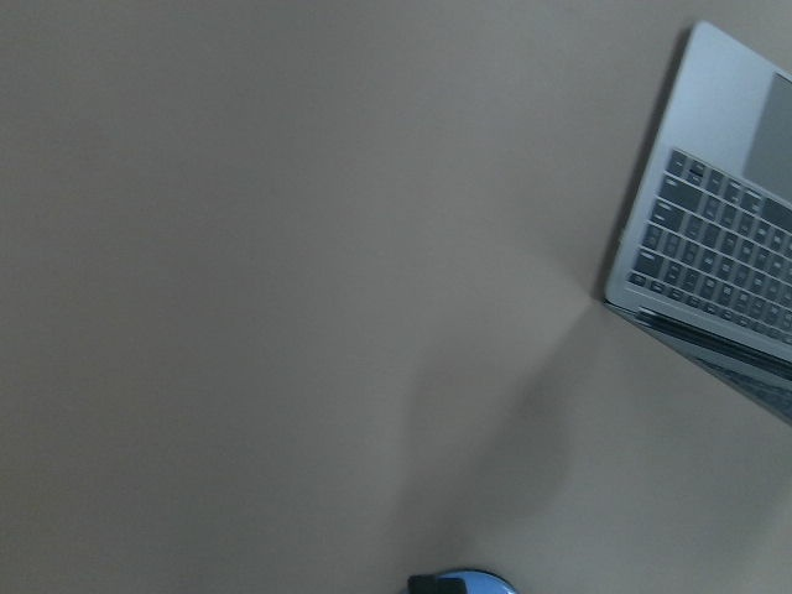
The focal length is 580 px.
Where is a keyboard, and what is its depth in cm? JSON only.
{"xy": [715, 246], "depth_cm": 43.3}
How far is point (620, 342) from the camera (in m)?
0.43
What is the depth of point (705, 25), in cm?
40.6
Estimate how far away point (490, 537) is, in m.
0.41
